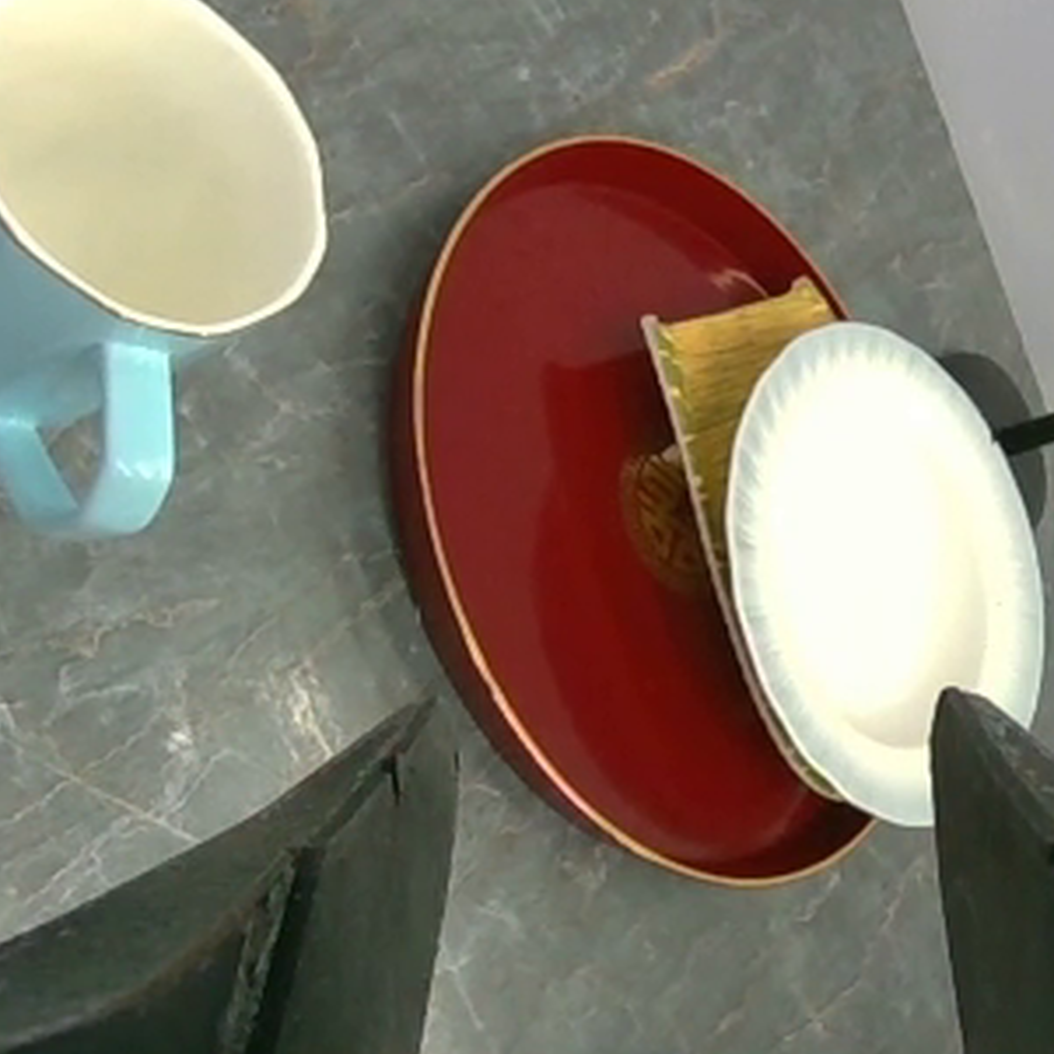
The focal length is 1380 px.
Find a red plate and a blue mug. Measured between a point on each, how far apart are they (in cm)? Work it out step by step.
Red plate: at (558, 576), depth ≈ 50.1 cm
Blue mug: at (82, 197), depth ≈ 33.7 cm
Gap in the image plane ≈ 14.0 cm
Depth gap = 50.1 - 33.7 = 16.4 cm
Distance = sqrt(gap in the image plane^2 + depth gap^2) = sqrt(14.0^2 + 16.4^2) = 21.6 cm
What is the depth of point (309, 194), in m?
0.317
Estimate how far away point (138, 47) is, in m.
0.304
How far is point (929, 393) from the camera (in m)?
0.607
